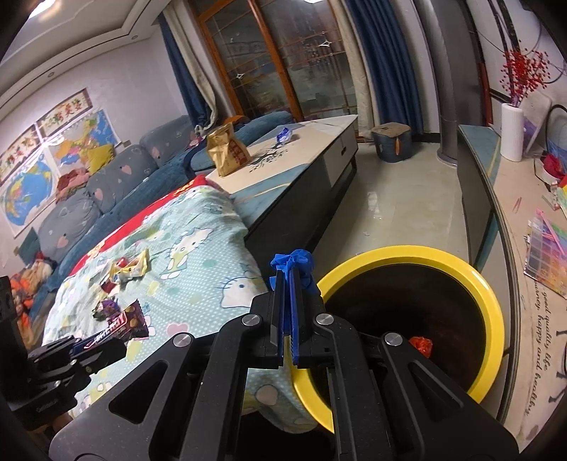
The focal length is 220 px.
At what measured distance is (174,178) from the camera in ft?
6.678

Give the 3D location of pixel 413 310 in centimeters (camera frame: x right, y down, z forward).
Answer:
(21.8, 14.1, 30.0)

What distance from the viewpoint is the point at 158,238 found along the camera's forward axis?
423mm

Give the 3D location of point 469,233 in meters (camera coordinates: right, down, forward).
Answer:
(0.833, 0.036, 0.716)

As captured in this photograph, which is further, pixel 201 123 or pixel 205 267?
pixel 201 123

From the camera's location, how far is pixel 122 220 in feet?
5.368

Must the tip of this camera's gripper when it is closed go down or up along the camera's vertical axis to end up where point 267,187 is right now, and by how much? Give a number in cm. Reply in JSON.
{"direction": "up", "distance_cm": 18.0}

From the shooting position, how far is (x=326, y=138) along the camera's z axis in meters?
1.067

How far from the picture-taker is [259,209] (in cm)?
69.8

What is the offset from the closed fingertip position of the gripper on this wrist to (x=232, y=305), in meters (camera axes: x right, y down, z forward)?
(-0.061, 0.059, 0.114)

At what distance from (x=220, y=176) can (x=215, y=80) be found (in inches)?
78.87

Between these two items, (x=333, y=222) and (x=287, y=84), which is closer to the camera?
(x=333, y=222)

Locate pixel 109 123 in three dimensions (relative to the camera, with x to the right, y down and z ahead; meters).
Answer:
(-2.404, -1.414, 2.052)

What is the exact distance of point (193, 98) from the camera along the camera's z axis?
2.248 m

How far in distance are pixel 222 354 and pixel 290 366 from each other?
0.179 metres

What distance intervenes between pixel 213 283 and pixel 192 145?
9.080ft

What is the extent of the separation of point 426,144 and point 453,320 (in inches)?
71.87

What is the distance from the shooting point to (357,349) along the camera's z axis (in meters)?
0.061

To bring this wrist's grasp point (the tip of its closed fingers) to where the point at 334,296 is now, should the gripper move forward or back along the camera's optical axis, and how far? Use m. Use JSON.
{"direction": "forward", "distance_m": 0.158}

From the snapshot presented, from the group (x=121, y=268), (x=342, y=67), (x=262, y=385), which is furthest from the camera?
(x=342, y=67)

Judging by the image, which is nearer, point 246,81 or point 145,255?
point 145,255

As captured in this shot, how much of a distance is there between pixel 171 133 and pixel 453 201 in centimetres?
322.6

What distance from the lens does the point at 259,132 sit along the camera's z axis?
1.812 m

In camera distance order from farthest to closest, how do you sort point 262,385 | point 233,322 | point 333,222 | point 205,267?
point 333,222 → point 205,267 → point 262,385 → point 233,322

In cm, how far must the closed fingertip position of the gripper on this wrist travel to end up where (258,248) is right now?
56.3

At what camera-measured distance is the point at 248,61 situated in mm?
2043

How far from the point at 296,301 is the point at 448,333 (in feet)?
1.087
